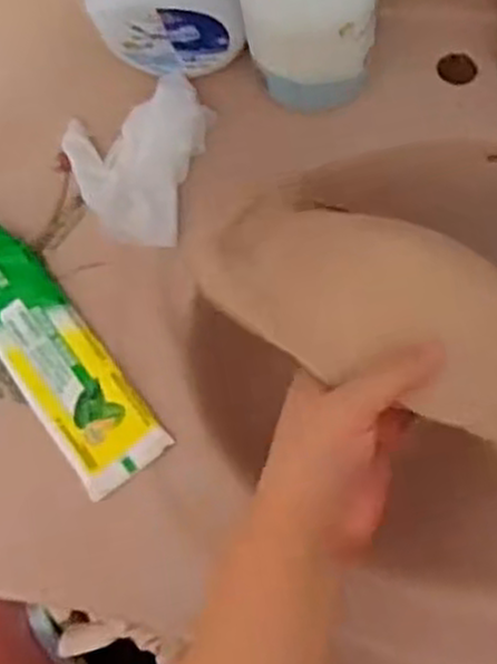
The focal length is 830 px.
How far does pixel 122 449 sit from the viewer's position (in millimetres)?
519

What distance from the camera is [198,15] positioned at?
49.9cm

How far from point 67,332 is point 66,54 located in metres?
0.195

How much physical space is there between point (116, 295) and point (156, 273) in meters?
0.028

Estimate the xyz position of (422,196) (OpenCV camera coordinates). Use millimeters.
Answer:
(120, -93, 559)

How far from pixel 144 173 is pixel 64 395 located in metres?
0.147

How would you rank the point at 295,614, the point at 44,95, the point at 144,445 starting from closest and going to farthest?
the point at 295,614 < the point at 144,445 < the point at 44,95

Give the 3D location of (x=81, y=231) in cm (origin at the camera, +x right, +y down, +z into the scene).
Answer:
(-10.6, -6.6, 54.7)

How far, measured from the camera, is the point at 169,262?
0.538 metres

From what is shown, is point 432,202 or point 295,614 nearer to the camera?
point 295,614

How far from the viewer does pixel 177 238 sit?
53.7 centimetres

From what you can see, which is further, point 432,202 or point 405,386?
point 432,202

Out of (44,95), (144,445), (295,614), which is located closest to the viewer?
(295,614)

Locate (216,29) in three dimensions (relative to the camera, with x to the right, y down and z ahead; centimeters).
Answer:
(-2.0, -18.8, 50.8)

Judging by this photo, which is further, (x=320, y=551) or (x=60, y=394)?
(x=60, y=394)

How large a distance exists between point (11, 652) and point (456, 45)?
78.4cm

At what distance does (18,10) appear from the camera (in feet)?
1.856

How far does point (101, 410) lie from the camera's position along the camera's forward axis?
0.524 m

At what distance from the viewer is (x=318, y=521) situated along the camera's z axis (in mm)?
376

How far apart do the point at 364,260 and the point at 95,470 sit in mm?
213

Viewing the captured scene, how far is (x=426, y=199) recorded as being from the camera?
0.559 m

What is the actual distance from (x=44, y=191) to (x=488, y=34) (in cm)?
32.4

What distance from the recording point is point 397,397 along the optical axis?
0.388 metres
